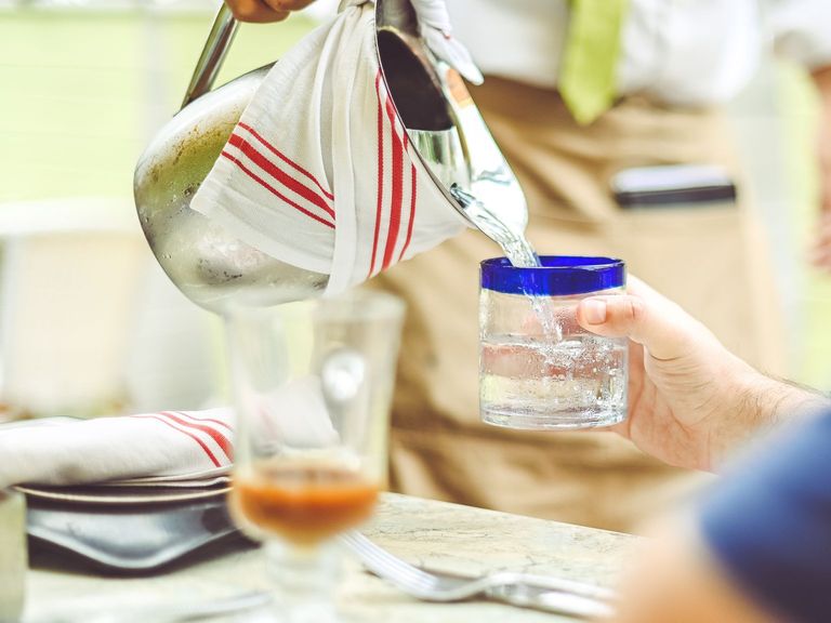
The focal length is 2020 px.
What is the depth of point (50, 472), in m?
1.096
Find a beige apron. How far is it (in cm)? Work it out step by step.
Pixel: (571, 225)
Endpoints: (469, 501), (675, 113)
Span in the image = sqrt((675 - 469)^2 + (501 - 113)^2) = 439 px
True span: about 38.0 cm
Distance from the camera = focal length * true span / span in the image = 2020 * 38.0 / 439 = 174.9 cm
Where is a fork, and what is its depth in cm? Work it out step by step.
Pixel: (483, 584)
Endpoints: (339, 538), (611, 609)
Span in the image = sqrt((611 - 339)^2 + (609 - 538)^2) = 281 px
True span: about 14.4 cm
Distance from the camera = focal length * true span / span in the image = 2020 * 14.4 / 281 = 103.5 cm
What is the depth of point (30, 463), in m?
1.092
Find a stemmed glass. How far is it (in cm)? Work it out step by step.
Pixel: (310, 433)
Endpoints: (293, 619), (322, 300)
Span in the image = sqrt((322 - 293)^2 + (619 - 300)^2) = 320 px
True span: about 15.0 cm
Distance from the camera = focal length * true span / span in the image = 2020 * 15.0 / 320 = 94.7 cm
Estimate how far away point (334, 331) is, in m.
0.938
